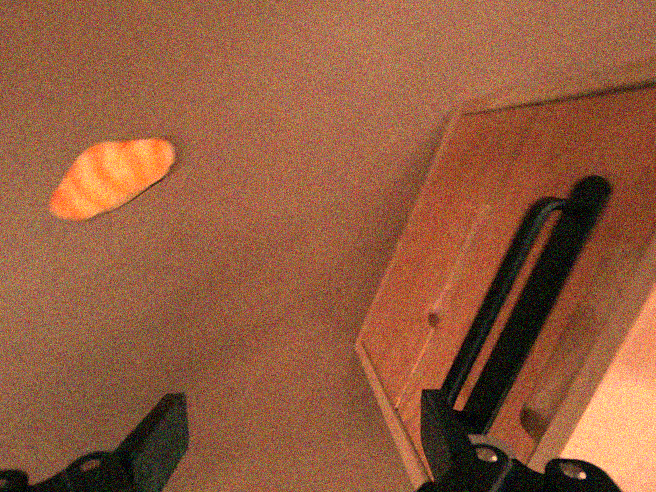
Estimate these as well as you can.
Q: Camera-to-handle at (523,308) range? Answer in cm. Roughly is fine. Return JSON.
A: {"estimate_cm": 26}
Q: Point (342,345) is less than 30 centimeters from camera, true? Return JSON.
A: {"estimate": false}
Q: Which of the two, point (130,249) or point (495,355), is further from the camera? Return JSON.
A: {"estimate": "point (130,249)"}
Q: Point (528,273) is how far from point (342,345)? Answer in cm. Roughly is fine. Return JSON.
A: {"estimate_cm": 30}
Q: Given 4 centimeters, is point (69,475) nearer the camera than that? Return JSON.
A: {"estimate": false}
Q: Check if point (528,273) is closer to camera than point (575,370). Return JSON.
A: {"estimate": false}
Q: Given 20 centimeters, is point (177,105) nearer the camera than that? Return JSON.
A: {"estimate": false}
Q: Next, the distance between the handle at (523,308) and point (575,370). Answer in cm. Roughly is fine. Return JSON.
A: {"estimate_cm": 5}
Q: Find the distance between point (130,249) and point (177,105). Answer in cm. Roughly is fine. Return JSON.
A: {"estimate_cm": 17}
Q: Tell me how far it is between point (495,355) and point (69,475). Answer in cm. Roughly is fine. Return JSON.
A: {"estimate_cm": 25}
